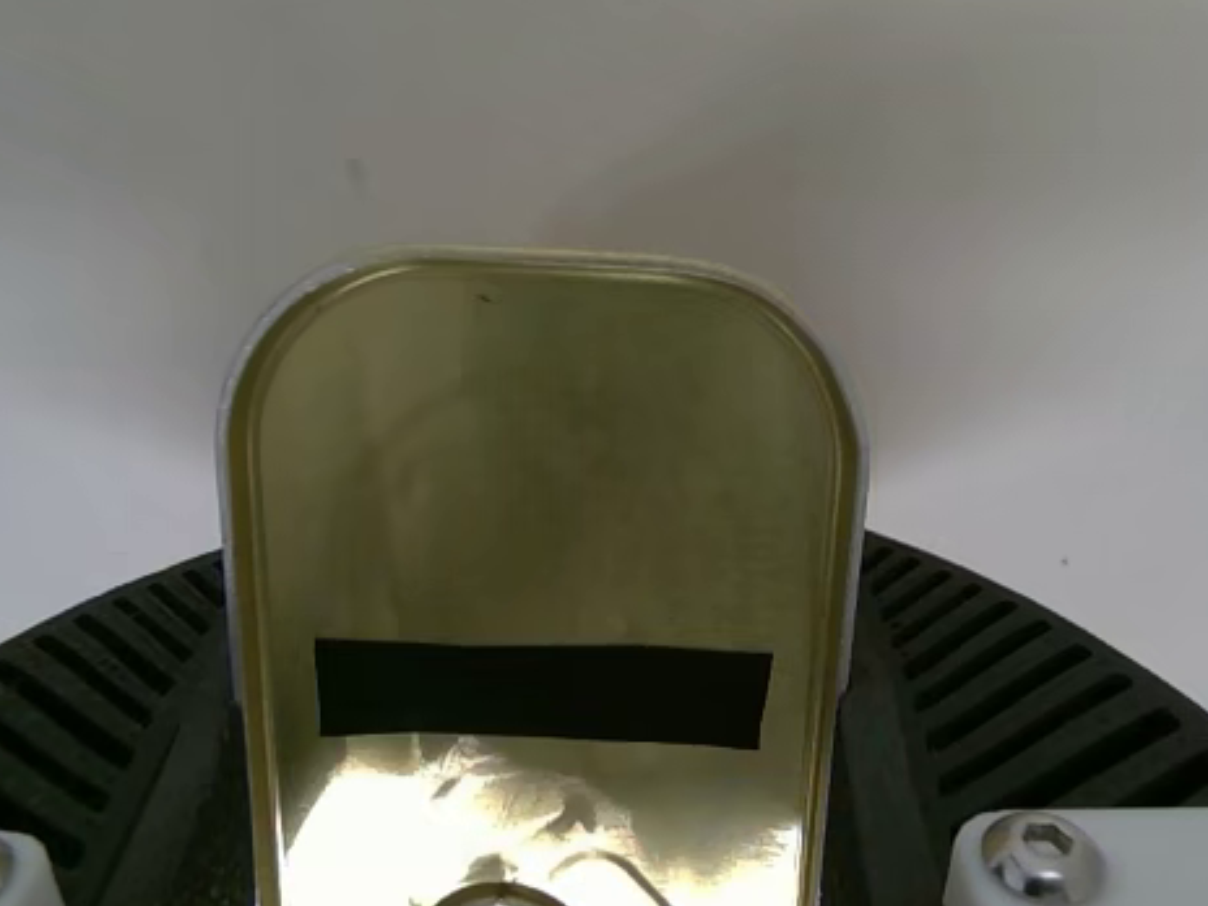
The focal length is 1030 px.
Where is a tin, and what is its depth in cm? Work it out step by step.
Position in the image: (550, 441)
Endpoints: (238, 684), (844, 684)
Size in pixels = 844 - 238 = 606 px
Actual size ≈ 5.4 cm
Depth = focal length × actual size / size in pixels = 1030 × 5.4 / 606 = 9.2 cm
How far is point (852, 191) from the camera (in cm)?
14.8
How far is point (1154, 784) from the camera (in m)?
0.07
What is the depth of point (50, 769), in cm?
7.9
